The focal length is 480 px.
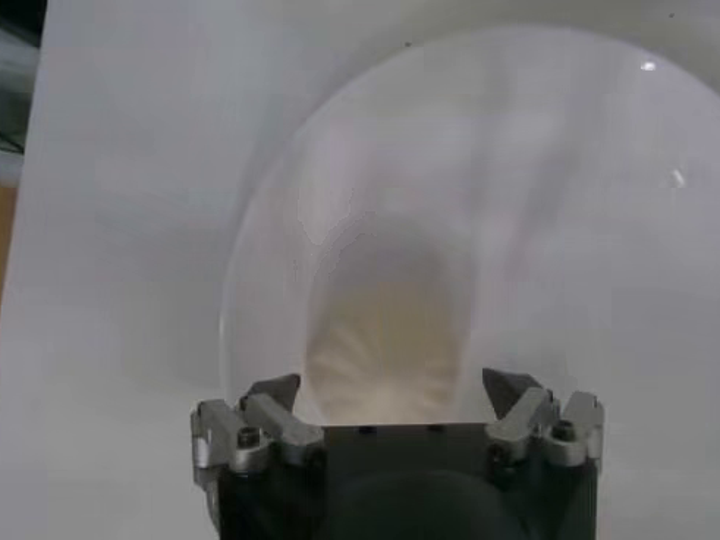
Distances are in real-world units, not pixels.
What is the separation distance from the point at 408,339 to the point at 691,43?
0.776 feet

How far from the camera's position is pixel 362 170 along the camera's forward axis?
0.841 feet

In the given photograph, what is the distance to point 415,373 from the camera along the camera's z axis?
0.273 meters

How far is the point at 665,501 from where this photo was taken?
10.18 inches

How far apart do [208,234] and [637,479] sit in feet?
0.902

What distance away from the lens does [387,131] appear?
25.4 cm

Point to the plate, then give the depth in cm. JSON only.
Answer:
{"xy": [612, 220], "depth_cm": 26.2}

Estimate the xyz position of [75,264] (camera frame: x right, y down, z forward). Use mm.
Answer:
(-156, -3, 271)

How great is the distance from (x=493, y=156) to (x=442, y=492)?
18.8cm

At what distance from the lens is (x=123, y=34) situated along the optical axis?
275 millimetres

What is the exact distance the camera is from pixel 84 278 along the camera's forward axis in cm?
27.1

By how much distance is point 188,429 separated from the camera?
0.874ft

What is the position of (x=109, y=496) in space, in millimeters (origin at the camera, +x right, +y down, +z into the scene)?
(-137, 124, 265)

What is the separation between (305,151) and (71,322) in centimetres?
16.0

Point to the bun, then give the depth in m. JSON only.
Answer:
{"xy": [384, 345], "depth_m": 0.274}

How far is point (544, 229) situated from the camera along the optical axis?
0.264m
